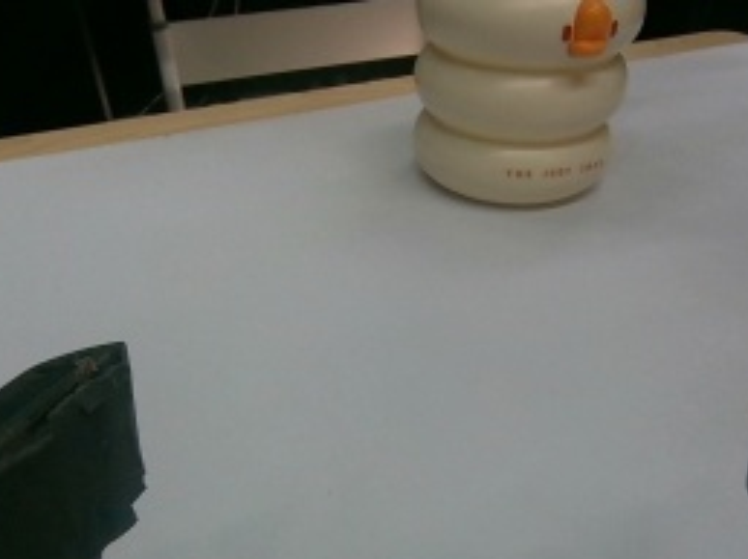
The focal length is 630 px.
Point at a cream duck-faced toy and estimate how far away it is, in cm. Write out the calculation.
Location: (520, 65)
Edge pixels: (424, 102), (618, 102)
Apparent span = 618 − 424 = 194 px
Physical span ≈ 8.8 cm
Distance from the camera = focal length × physical span / apparent span = 630 × 8.8 / 194 = 28.6 cm
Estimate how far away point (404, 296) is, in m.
0.258
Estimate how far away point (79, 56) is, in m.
1.431
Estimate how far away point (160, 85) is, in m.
1.592
